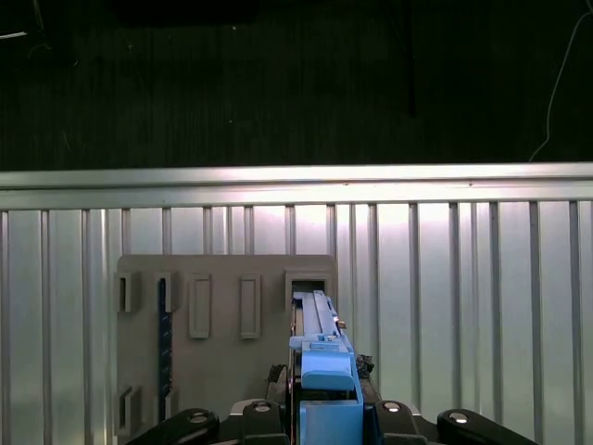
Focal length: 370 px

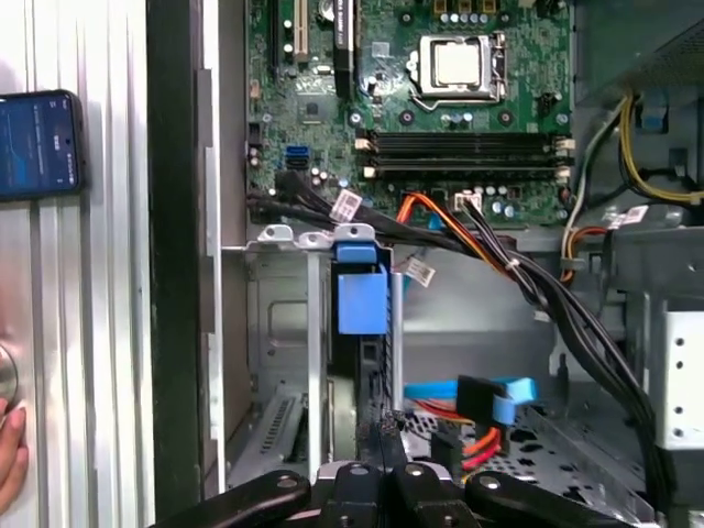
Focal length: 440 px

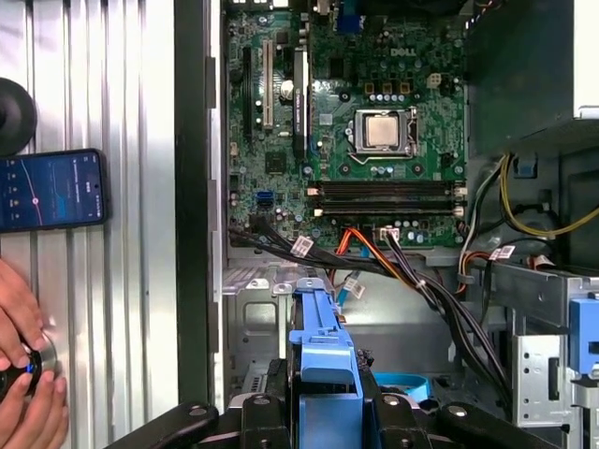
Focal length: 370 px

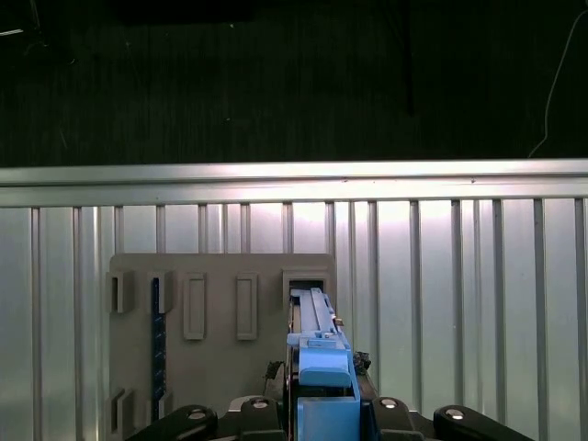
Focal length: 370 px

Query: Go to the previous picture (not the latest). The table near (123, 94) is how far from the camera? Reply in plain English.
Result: It's 39.4 centimetres away.
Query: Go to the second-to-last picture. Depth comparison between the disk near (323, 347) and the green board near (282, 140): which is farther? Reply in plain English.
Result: Looks like the green board.
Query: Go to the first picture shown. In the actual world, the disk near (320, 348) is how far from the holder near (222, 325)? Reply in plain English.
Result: Straight line: 21.4 centimetres.
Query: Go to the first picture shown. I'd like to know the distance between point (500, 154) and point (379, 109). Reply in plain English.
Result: I'd say 42.2 centimetres.
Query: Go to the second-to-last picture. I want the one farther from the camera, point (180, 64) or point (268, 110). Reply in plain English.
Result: Probably point (268, 110).
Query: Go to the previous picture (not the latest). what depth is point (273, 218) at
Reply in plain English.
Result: 37.7 centimetres from the camera.
